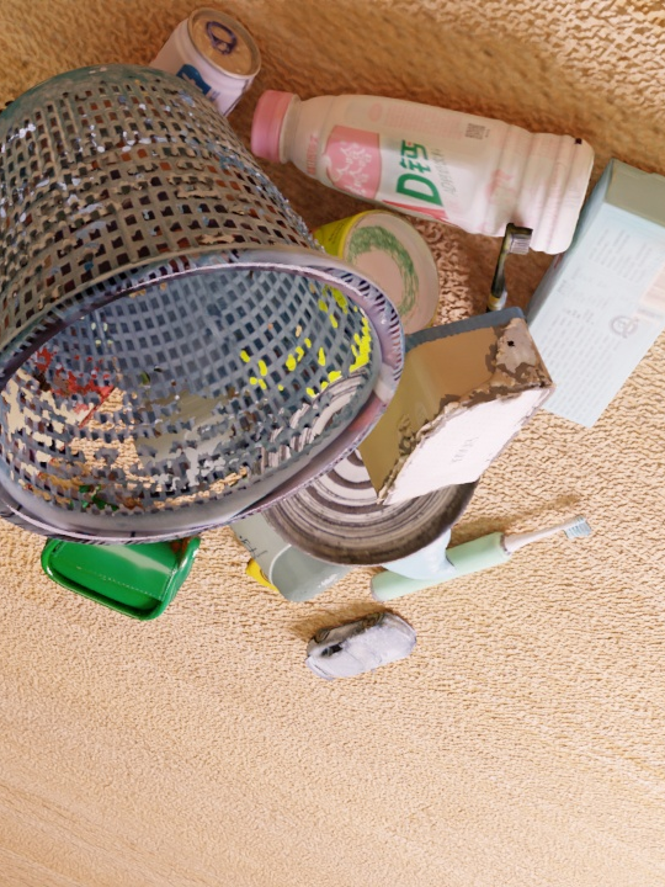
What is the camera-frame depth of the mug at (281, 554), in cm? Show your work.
Opposite edges: (231, 525), (333, 585)
Actual span parallel to the image plane ≈ 9.4 cm
Span in pixels = √((333 − 231)² + (585 − 525)²) = 118 px
Focal length ≈ 1130 px
Depth = focal length × actual span / span in pixels = 1130 × 9.4 / 118 = 90.0 cm
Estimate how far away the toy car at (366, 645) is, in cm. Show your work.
Opposite edges: (304, 663), (414, 629)
Actual span parallel to the image plane ≈ 11.1 cm
Span in pixels = √((414 − 304)² + (663 − 629)²) = 115 px
Depth = focal length × actual span / span in pixels = 1130 × 11.1 / 115 = 109.1 cm
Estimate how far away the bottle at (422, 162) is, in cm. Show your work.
Opposite edges: (256, 112), (584, 201)
Actual span parallel to the image plane ≈ 20.0 cm
Span in pixels = √((584 − 256)² + (201 − 112)²) = 340 px
Depth = focal length × actual span / span in pixels = 1130 × 20.0 / 340 = 66.5 cm
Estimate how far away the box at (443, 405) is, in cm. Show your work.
Opposite edges: (355, 452), (553, 386)
Actual span parallel to the image plane ≈ 13.6 cm
Span in pixels = √((553 − 355)² + (452 − 386)²) = 209 px
Depth = focal length × actual span / span in pixels = 1130 × 13.6 / 209 = 73.5 cm
